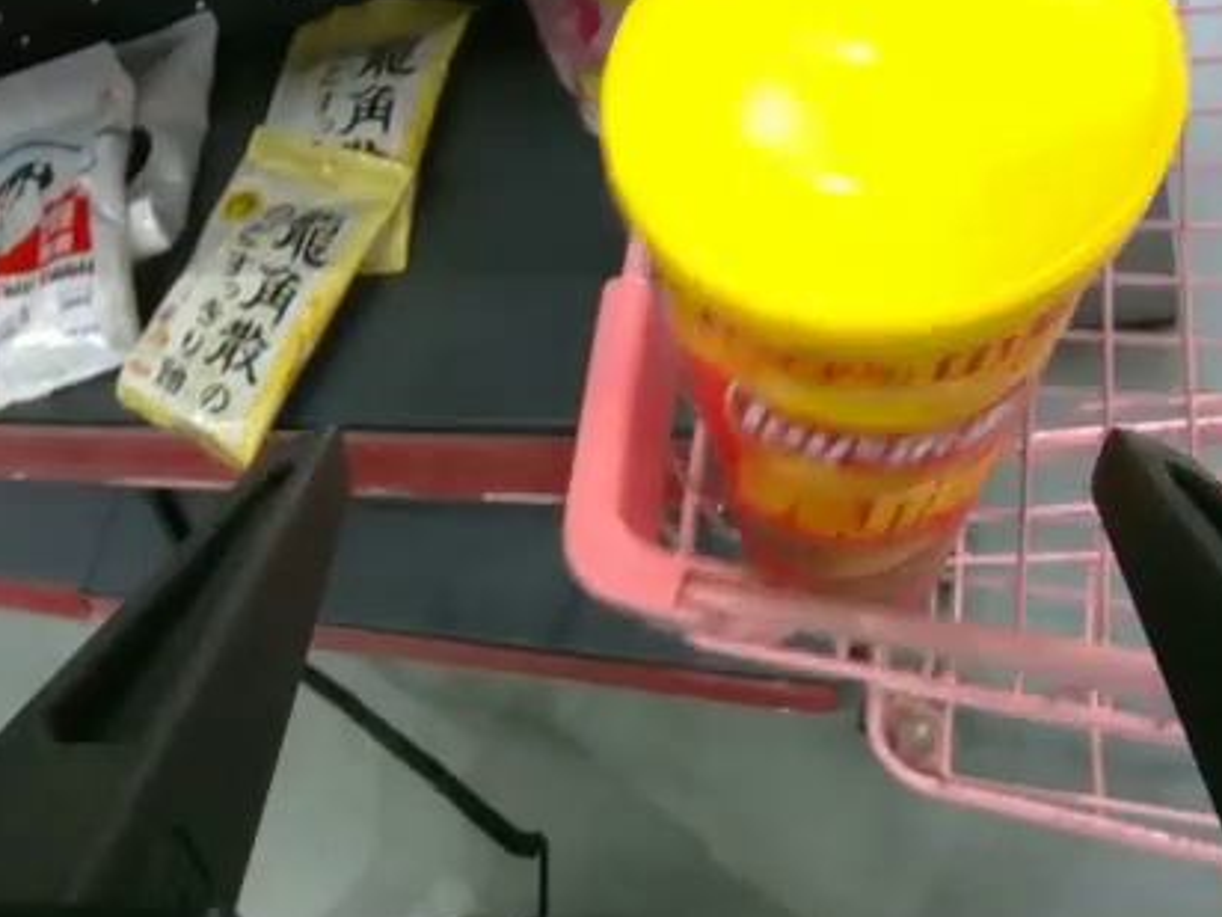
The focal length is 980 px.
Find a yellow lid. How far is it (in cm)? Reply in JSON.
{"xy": [894, 123], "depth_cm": 10.7}
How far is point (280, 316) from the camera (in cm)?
53.2
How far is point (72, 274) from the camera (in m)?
0.592
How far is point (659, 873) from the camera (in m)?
0.896
